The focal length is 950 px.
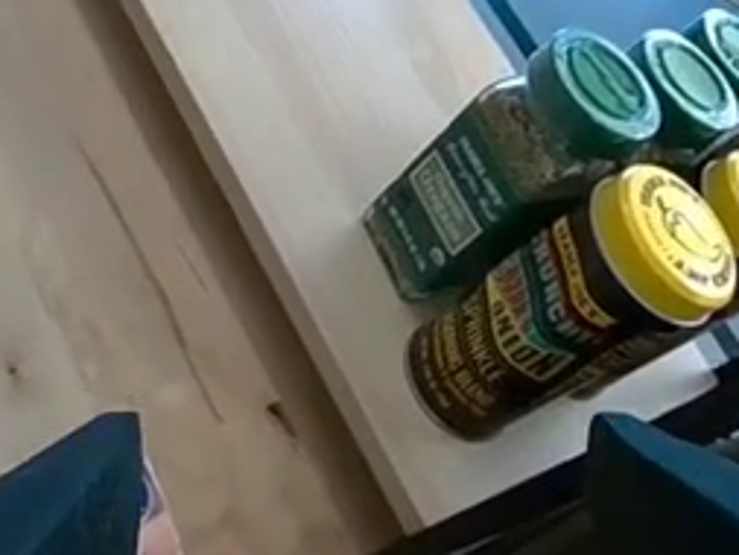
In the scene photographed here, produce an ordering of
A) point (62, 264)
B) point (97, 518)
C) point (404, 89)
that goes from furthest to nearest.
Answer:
1. point (404, 89)
2. point (62, 264)
3. point (97, 518)

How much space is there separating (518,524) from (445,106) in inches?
8.42

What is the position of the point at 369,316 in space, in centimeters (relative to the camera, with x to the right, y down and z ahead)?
(-0.1, 1.5, 35.5)

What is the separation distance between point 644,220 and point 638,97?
5.5cm

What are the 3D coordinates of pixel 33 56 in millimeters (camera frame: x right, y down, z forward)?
(-142, -93, 387)

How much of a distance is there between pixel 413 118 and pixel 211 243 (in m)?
0.11

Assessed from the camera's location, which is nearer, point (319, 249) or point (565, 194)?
point (565, 194)

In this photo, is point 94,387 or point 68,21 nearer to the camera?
point 94,387

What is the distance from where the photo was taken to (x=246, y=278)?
1.283 feet

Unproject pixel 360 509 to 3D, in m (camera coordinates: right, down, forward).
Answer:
(-0.004, 0.090, 0.364)

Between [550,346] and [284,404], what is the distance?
0.380 ft

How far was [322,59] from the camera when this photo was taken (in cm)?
41.5

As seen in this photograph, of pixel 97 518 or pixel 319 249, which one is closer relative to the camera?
pixel 97 518

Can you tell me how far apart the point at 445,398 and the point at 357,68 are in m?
0.17

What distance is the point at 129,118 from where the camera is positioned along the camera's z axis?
40.0 centimetres

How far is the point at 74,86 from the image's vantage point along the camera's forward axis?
0.39 m

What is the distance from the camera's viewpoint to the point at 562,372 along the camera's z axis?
0.31 metres

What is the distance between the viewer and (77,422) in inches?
12.53

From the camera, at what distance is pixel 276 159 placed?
0.37 m

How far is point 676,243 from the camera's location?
281 mm

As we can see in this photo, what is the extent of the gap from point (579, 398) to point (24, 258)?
8.27 inches

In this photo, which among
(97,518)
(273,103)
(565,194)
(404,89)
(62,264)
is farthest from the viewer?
(404,89)

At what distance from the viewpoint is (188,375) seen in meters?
0.35
